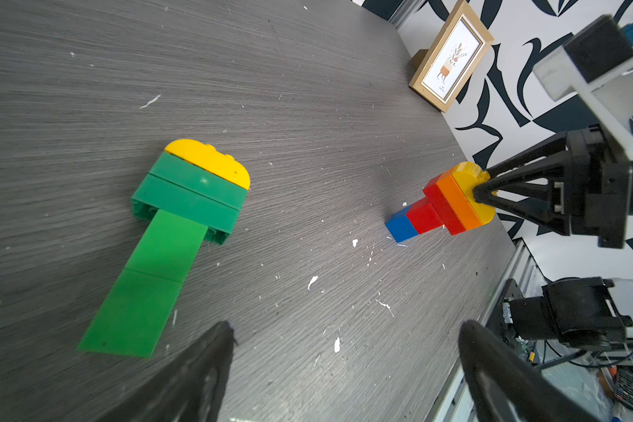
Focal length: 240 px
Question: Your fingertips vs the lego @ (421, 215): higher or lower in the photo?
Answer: The fingertips are lower in the photo.

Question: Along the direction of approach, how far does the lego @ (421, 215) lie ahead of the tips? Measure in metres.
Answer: 0.195 metres more.

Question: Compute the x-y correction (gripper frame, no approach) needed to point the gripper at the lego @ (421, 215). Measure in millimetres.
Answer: The sideways and vertical offset from the gripper's axis to the lego @ (421, 215) is 100 millimetres to the right and 59 millimetres down.

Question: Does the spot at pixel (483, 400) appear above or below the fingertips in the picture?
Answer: The spot at pixel (483, 400) appears below the fingertips in the picture.

